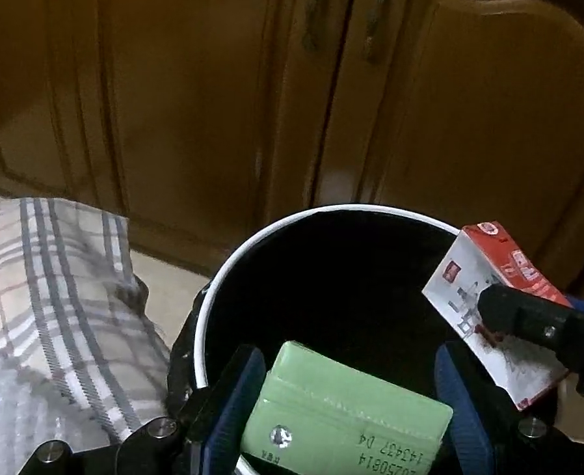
Let me know the depth of the green drink carton at 342,440.

approx. 3.4 in

is pixel 175,440 closer than 2 in to the camera
Write 1 for yes and 0 for no.

0

I want to know how far the grey plaid cloth at 41,278 is from the camera.

approx. 8.5 in

So how far away from us is the red carton at 486,322 in this picture?

approx. 6.0 in

So which is further, pixel 372,161 or pixel 568,310?

pixel 372,161

